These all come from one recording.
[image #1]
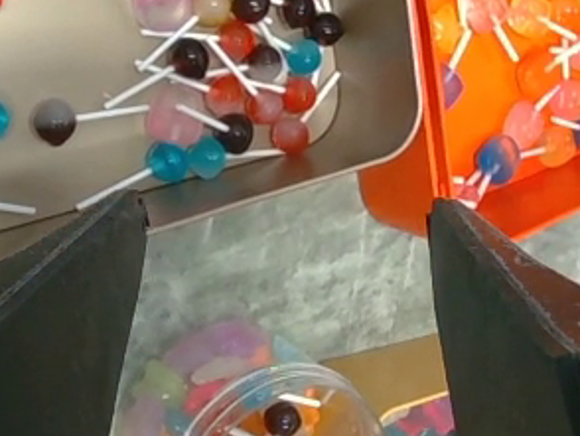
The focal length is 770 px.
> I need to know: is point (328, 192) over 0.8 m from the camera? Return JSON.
{"estimate": false}
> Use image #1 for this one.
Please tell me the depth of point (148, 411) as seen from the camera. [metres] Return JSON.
{"estimate_m": 0.289}
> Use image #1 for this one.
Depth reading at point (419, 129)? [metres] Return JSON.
{"estimate_m": 0.285}
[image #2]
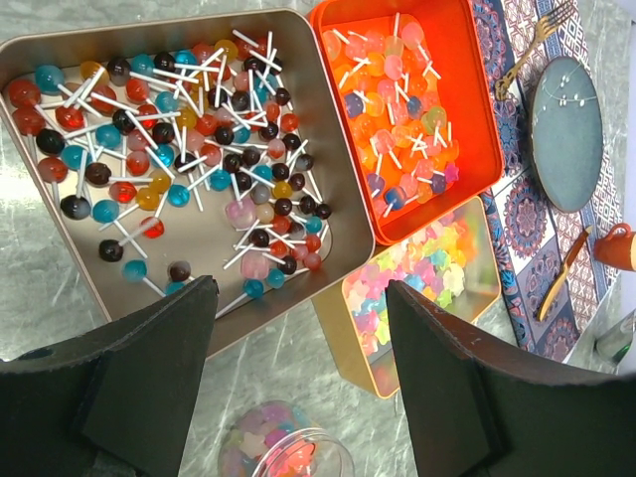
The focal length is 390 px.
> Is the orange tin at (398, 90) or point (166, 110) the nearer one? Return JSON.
{"estimate": "point (166, 110)"}
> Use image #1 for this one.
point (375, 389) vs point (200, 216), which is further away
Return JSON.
{"estimate": "point (375, 389)"}
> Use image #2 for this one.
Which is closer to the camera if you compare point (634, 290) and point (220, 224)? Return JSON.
{"estimate": "point (220, 224)"}
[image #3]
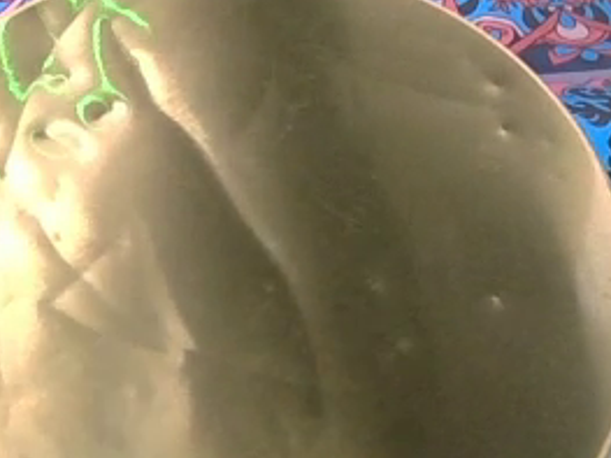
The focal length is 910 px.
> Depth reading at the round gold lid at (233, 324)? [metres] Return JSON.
{"estimate_m": 0.083}
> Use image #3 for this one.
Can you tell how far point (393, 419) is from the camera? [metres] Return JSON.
{"estimate_m": 0.080}
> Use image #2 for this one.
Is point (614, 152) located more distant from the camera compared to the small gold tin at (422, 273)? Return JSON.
{"estimate": true}
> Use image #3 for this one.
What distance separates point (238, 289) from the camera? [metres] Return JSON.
{"estimate_m": 0.085}
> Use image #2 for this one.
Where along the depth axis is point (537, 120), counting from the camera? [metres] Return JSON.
{"estimate_m": 0.514}
